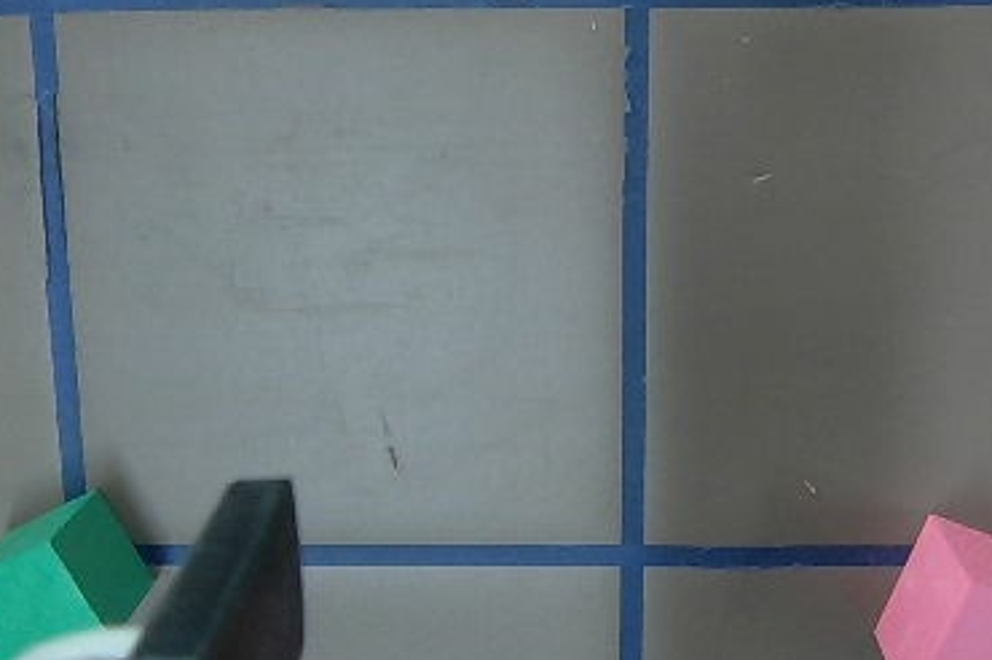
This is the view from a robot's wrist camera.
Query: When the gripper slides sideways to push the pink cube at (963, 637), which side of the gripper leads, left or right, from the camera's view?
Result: Right
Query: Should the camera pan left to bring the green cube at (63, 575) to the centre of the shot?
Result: Yes
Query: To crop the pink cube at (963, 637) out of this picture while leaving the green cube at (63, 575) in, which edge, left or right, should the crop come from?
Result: Right
